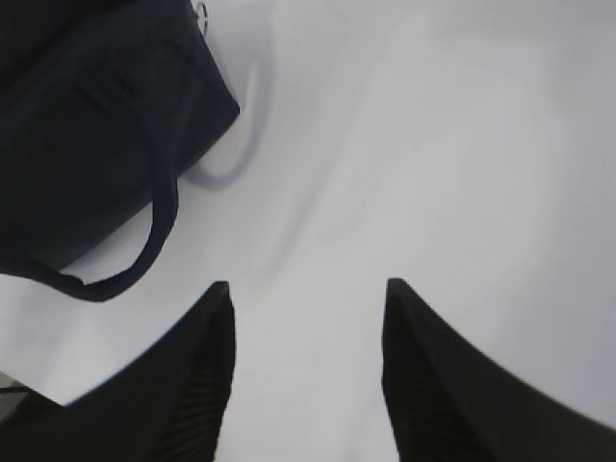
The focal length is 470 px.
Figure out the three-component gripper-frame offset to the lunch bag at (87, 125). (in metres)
0.123 m to the left, 0.006 m up, 0.174 m forward
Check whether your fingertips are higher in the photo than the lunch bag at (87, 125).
no
